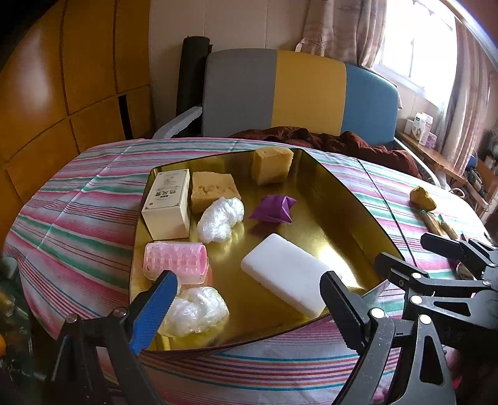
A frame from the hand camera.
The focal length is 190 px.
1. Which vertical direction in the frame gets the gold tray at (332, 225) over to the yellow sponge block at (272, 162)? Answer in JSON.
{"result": "up"}
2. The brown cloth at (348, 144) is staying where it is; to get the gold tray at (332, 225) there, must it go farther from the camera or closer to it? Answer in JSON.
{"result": "farther"}
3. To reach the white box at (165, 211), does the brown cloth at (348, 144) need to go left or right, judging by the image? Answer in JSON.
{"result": "left"}
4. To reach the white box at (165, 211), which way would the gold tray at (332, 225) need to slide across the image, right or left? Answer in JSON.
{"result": "left"}
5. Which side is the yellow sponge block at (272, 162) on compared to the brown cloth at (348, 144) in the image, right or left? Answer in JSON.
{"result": "left"}
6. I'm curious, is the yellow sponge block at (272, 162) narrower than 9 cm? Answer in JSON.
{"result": true}
